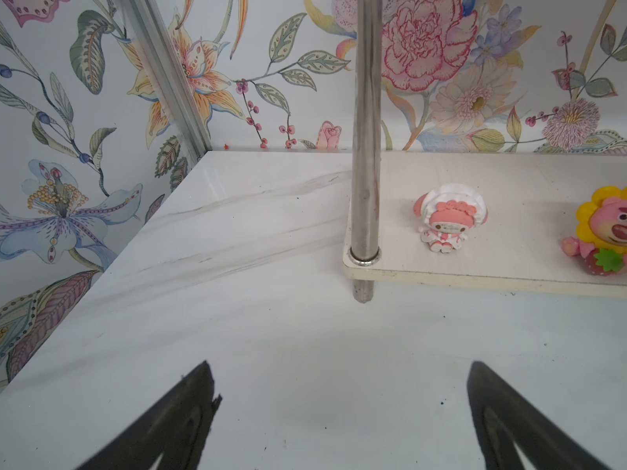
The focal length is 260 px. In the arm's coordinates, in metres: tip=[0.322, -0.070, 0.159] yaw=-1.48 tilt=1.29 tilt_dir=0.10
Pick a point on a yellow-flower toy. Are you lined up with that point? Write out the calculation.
Yellow-flower toy: pixel (620, 227)
Going straight down, the gripper lands at: (347, 457)
Error right in the image ≈ 0.213 m
Error up in the image ≈ 0.111 m
Image right, in the arm's axes = (cos(yaw), sin(yaw)) = (cos(-1.48), sin(-1.48)) = (0.091, -0.996)
Image up, in the arm's axes = (-sin(yaw), cos(yaw)) = (0.996, 0.091)
Move = error right × image right + error up × image up = 0.213 × (0.091, -0.996) + 0.111 × (0.996, 0.091) = (0.130, -0.202) m
Goal = tip + move = (0.322, -0.070) + (0.130, -0.202) = (0.452, -0.272) m
Distance to move = √(0.130² + (-0.202)²) = 0.240 m
Lined up (within 0.02 m)? 0.240 ≥ 0.02, so no
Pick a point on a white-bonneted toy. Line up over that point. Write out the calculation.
White-bonneted toy: pixel (449, 221)
Going straight down, the gripper lands at: (347, 457)
Error right in the image ≈ 0.088 m
Error up in the image ≈ 0.127 m
Image right, in the arm's axes = (cos(yaw), sin(yaw)) = (cos(-1.48), sin(-1.48)) = (0.091, -0.996)
Image up, in the arm's axes = (-sin(yaw), cos(yaw)) = (0.996, 0.091)
Move = error right × image right + error up × image up = 0.088 × (0.091, -0.996) + 0.127 × (0.996, 0.091) = (0.134, -0.076) m
Goal = tip + move = (0.322, -0.070) + (0.134, -0.076) = (0.456, -0.146) m
Distance to move = √(0.134² + (-0.076)²) = 0.154 m
Lined up before the move (within 0.02 m)? 0.154 ≥ 0.02, so no
